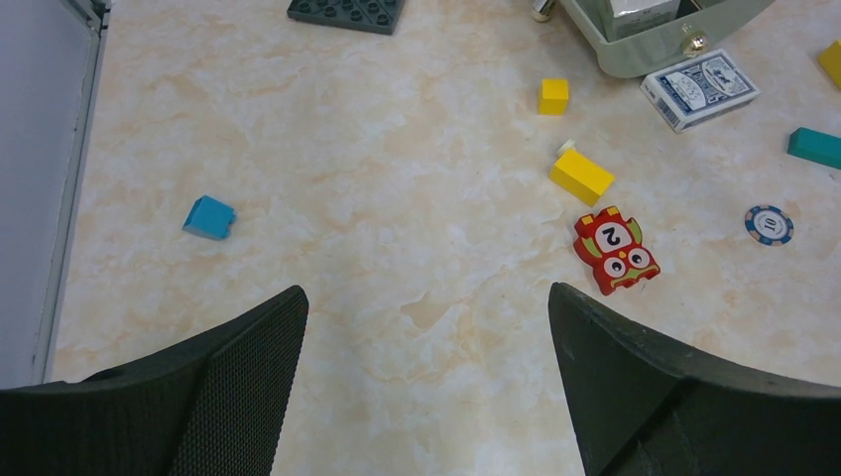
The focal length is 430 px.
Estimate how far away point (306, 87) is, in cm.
46.9
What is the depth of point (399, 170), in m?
0.425
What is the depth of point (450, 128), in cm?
44.1
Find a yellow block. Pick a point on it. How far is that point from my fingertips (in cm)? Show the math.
Where the fingertips would meet: at (427, 294), depth ~ 14.9 cm
Yellow block: at (552, 99), depth ~ 42.0 cm
Forward = object depth - fingertip depth = 42.0 - 14.9 = 27.1 cm
Right of the fingertips ~ 12.3 cm
Down from the fingertips ~ -15.6 cm
Distance = sqrt(forward**2 + right**2 + down**2) = sqrt(27.1**2 + 12.3**2 + (-15.6)**2) = 33.6 cm
